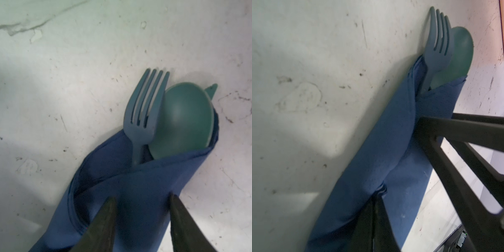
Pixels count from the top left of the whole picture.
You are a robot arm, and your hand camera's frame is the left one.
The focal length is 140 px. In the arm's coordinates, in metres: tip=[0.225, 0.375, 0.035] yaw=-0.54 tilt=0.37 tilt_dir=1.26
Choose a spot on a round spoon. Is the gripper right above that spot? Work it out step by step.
Round spoon: at (183, 117)
Where the gripper would land: (139, 203)
Error right in the picture ≈ 0.029 m
Error up in the picture ≈ 0.053 m
Picture right, in the arm's axes = (cos(yaw), sin(yaw)) = (cos(-0.54), sin(-0.54)) = (0.858, -0.514)
Picture up, in the arm's axes = (-sin(yaw), cos(yaw)) = (0.514, 0.858)
Move = error right * picture right + error up * picture up = 0.029 * (0.858, -0.514) + 0.053 * (0.514, 0.858) = (0.052, 0.031) m
Goal = tip + move = (0.225, 0.375) + (0.052, 0.031) = (0.277, 0.406) m
Length of the move = sqrt(0.052^2 + 0.031^2) = 0.061 m
Lined up (within 0.02 m)? 0.061 >= 0.02, so no
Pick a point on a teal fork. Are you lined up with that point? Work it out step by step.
Teal fork: at (145, 108)
Where the gripper would land: (139, 203)
Error right in the picture ≈ 0.004 m
Error up in the picture ≈ 0.059 m
Picture right, in the arm's axes = (cos(yaw), sin(yaw)) = (cos(-0.54), sin(-0.54)) = (0.858, -0.514)
Picture up, in the arm's axes = (-sin(yaw), cos(yaw)) = (0.514, 0.858)
Move = error right * picture right + error up * picture up = 0.004 * (0.858, -0.514) + 0.059 * (0.514, 0.858) = (0.034, 0.049) m
Goal = tip + move = (0.225, 0.375) + (0.034, 0.049) = (0.259, 0.424) m
Length of the move = sqrt(0.034^2 + 0.049^2) = 0.060 m
Lined up (within 0.02 m)? 0.060 >= 0.02, so no
